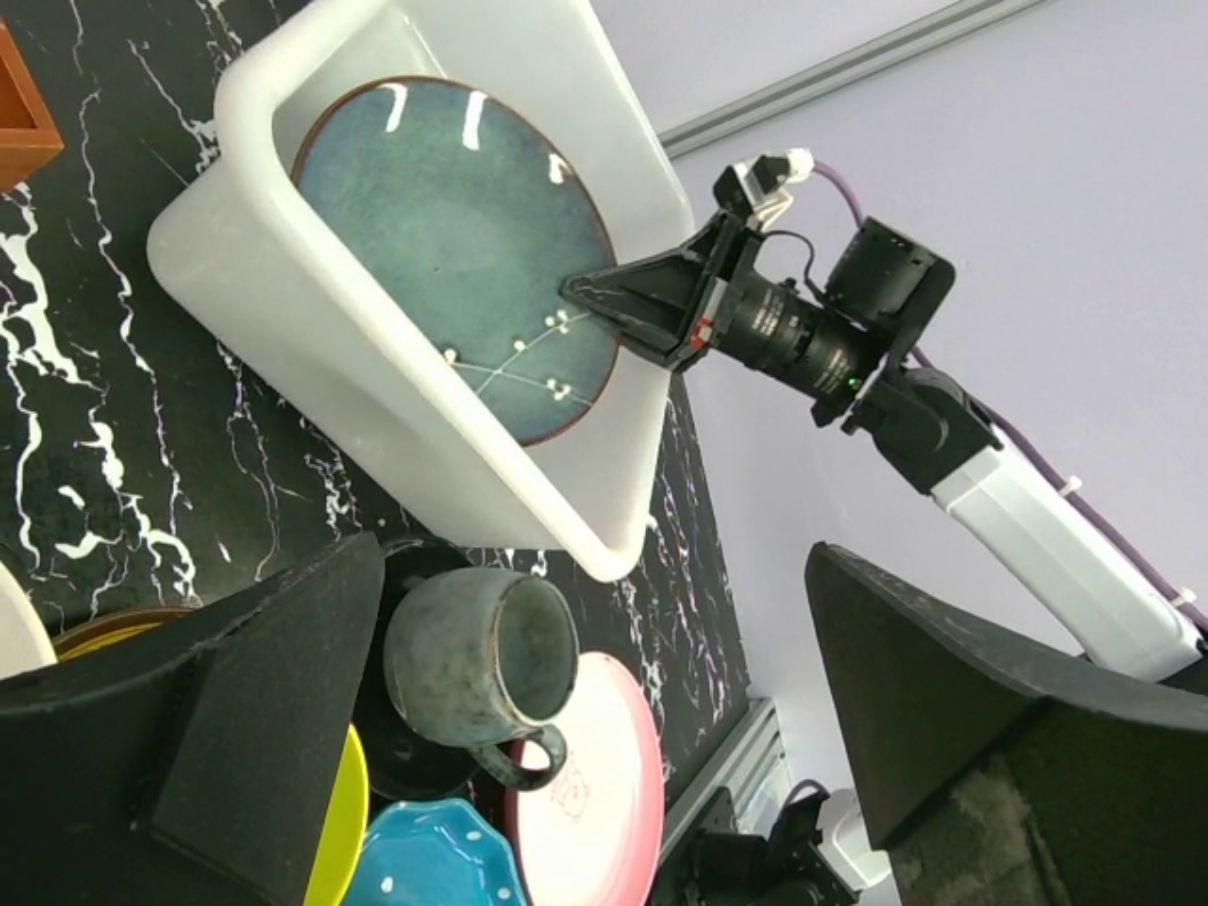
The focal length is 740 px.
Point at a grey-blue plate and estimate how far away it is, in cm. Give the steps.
Position in the image: (455, 202)
Endpoints: (357, 91), (608, 376)
Size in pixels = √((608 − 357)² + (376 − 91)²) = 380 px
Physical size ≈ 20.8 cm
Distance from the camera = focal length × physical size ÷ size in pixels = 740 × 20.8 ÷ 380 = 40.5 cm
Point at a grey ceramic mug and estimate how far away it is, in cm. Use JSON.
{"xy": [480, 659], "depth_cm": 35.9}
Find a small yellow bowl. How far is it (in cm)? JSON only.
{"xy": [336, 857], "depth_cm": 31.0}
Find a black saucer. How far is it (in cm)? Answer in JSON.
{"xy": [412, 769], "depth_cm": 39.9}
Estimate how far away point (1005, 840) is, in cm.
7.8
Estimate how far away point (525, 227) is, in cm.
45.3
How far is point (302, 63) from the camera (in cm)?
28.2
